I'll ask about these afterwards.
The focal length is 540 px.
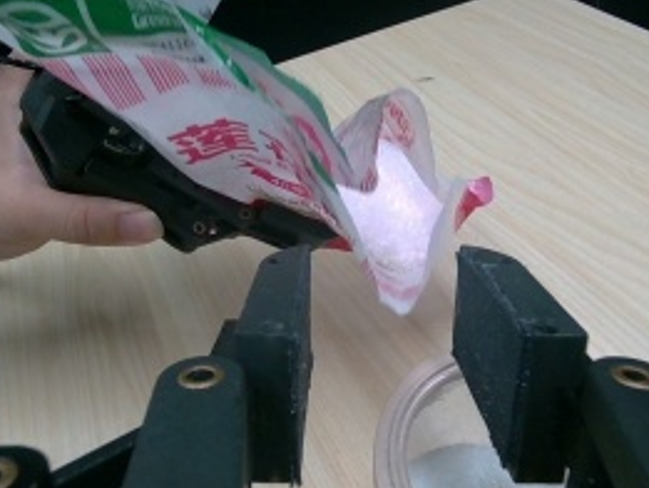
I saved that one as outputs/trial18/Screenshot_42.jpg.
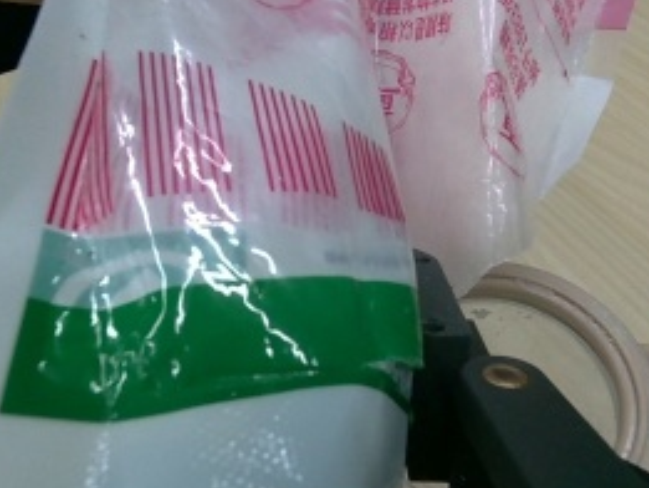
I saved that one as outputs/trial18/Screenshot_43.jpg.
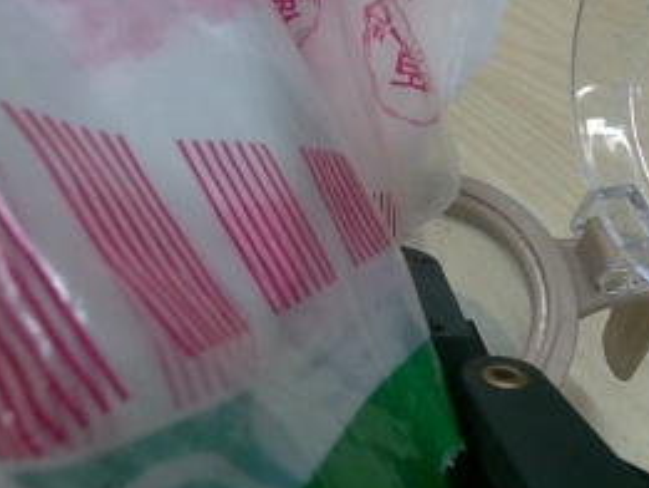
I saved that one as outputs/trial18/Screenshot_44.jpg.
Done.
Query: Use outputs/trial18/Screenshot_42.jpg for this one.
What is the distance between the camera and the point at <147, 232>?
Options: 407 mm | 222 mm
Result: 222 mm
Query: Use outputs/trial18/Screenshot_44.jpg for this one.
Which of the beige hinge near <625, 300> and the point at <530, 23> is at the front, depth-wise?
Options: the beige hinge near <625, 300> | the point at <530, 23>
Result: the beige hinge near <625, 300>
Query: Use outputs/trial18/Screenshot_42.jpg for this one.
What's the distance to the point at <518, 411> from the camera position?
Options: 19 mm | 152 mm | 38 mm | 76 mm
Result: 76 mm
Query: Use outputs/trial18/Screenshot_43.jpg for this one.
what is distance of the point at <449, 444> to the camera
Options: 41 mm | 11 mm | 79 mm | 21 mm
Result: 79 mm
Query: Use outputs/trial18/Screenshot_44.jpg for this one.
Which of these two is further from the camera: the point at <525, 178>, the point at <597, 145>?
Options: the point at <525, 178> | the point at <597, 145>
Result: the point at <525, 178>
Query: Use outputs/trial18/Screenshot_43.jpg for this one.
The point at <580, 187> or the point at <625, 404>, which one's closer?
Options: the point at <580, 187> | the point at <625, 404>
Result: the point at <625, 404>
